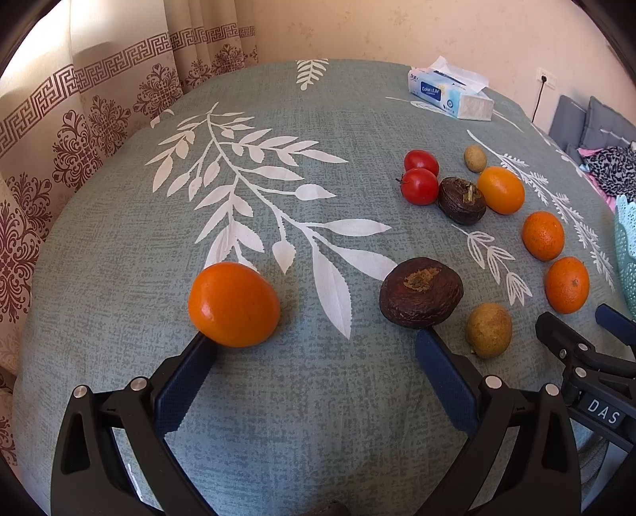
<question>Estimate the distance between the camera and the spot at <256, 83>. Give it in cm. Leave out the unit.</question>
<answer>34.5</answer>
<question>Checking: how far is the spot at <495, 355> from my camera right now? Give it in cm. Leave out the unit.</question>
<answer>9.1</answer>
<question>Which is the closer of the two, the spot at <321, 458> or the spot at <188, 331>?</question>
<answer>spot at <321, 458></answer>
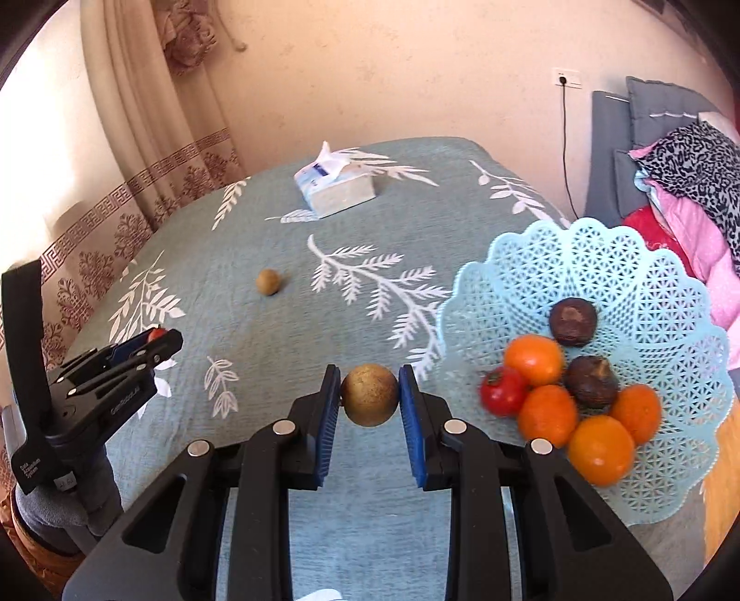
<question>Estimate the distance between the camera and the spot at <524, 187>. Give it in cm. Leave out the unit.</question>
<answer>33.5</answer>
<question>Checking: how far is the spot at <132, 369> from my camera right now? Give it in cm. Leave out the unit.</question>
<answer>12.7</answer>
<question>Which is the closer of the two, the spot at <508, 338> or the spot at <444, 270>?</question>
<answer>spot at <508, 338></answer>
